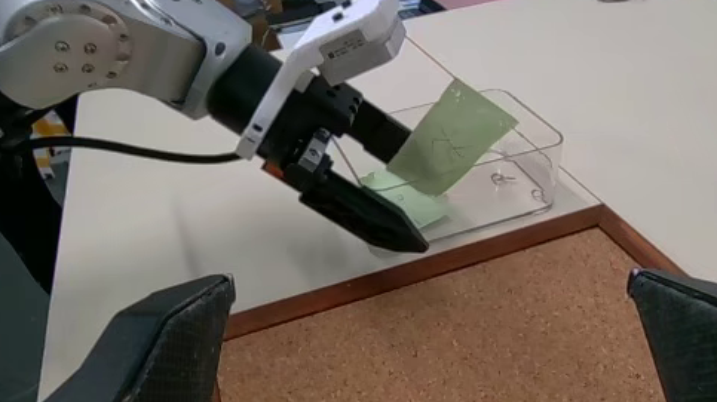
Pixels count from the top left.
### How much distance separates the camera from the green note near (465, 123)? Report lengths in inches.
The range from the camera to the green note near (465, 123) is 13.5 inches.

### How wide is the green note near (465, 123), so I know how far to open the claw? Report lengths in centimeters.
The physical width of the green note near (465, 123) comes out to 4.2 centimeters.

